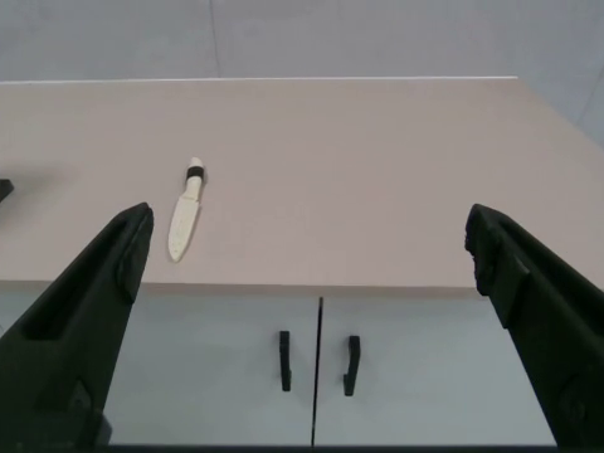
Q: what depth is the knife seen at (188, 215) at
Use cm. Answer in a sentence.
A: The camera is 45.1 cm from the knife seen at (188, 215).
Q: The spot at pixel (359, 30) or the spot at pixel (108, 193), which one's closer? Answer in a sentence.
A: I'd say the spot at pixel (108, 193).
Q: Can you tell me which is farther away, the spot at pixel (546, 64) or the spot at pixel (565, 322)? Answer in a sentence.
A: That would be the spot at pixel (546, 64).
